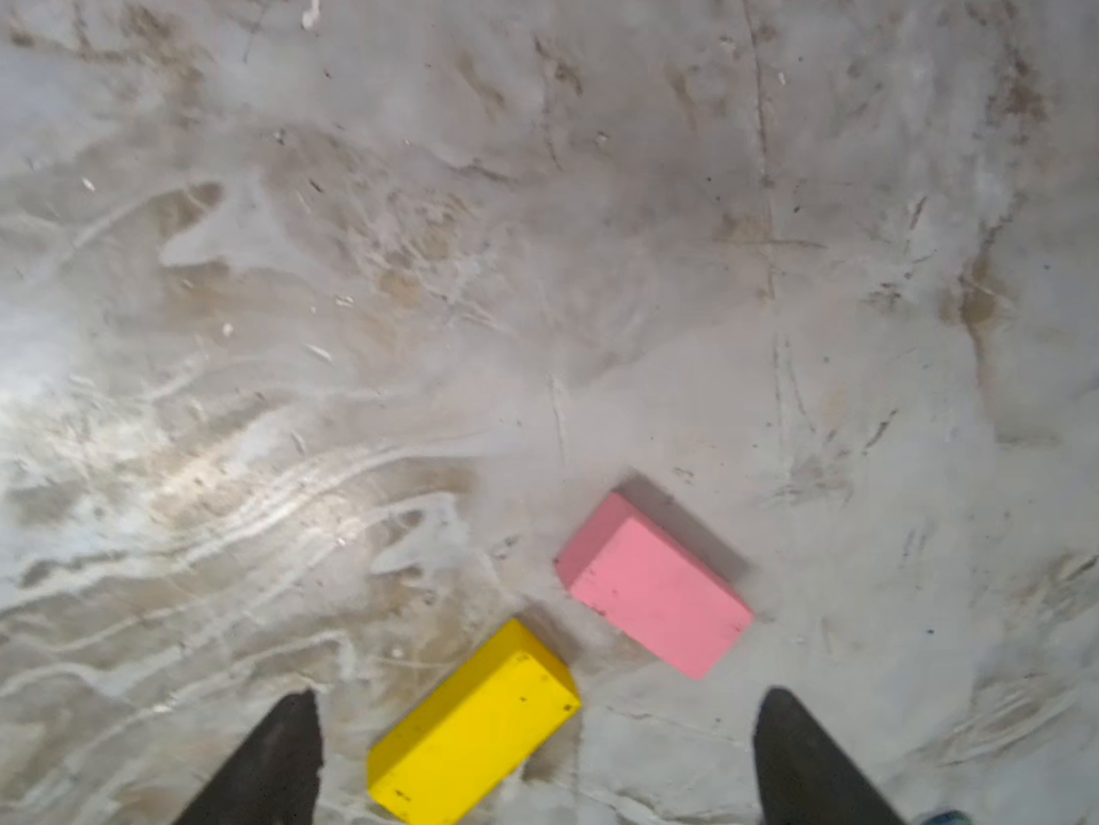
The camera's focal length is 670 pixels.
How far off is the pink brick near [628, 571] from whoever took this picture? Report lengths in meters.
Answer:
Approx. 0.195 meters.
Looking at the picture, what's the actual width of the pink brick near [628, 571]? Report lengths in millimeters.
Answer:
Approx. 30 millimeters.
